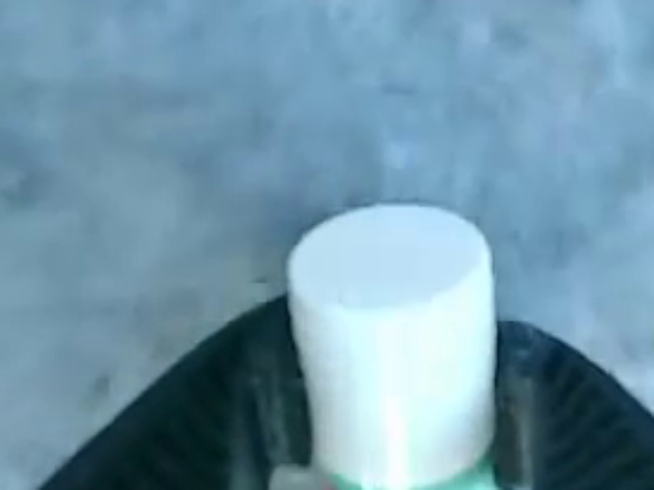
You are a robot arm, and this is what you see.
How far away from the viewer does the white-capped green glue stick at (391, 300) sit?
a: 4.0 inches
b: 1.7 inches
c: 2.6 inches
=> a
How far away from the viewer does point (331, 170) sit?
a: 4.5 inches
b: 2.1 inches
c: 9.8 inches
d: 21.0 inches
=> a
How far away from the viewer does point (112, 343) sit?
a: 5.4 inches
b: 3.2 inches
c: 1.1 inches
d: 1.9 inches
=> a
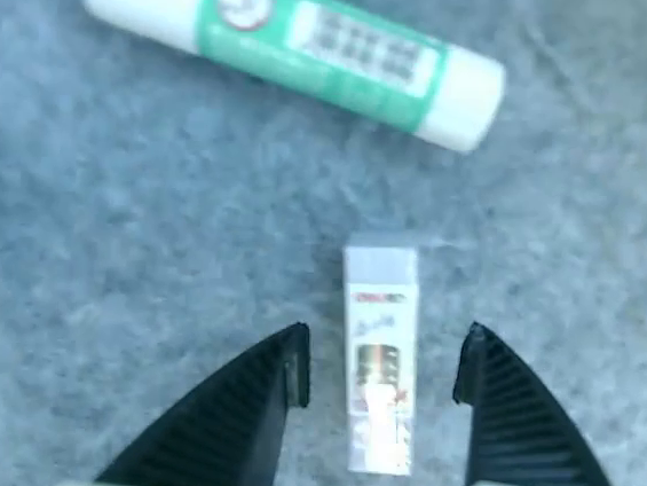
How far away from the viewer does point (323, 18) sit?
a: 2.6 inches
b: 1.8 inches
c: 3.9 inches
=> c
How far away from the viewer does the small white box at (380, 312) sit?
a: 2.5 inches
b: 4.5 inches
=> b
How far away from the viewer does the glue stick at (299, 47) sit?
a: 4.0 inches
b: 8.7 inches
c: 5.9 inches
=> a
